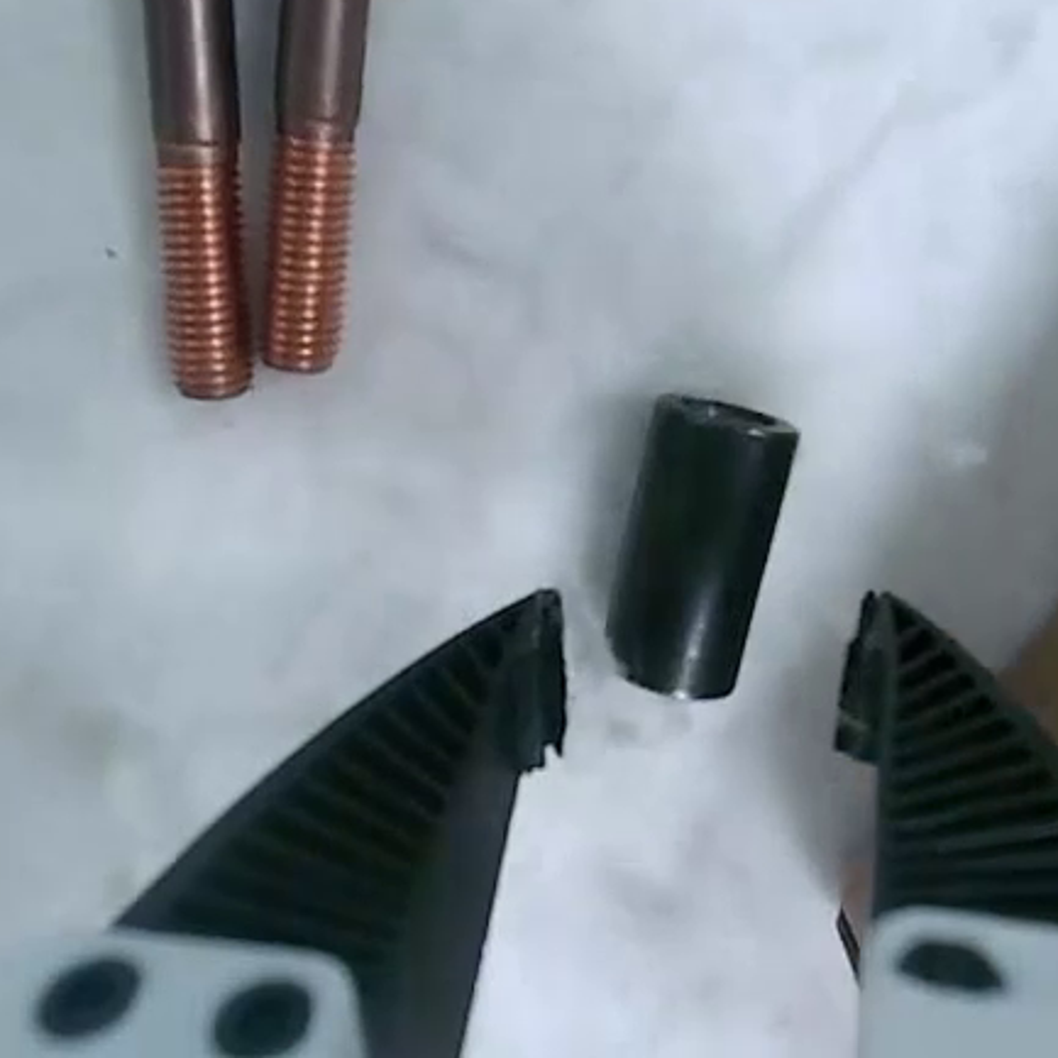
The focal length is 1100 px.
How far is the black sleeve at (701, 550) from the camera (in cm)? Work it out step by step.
Real span ≈ 1.8 cm
Endpoints: (627, 532), (764, 566)
Span in the image = √((764 − 627)² + (566 − 532)²) = 141 px
Distance from the camera = focal length × real span ÷ span in the image = 1100 × 1.8 ÷ 141 = 14.0 cm
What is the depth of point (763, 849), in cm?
16.2
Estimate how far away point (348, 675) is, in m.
0.153
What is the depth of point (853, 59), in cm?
14.0
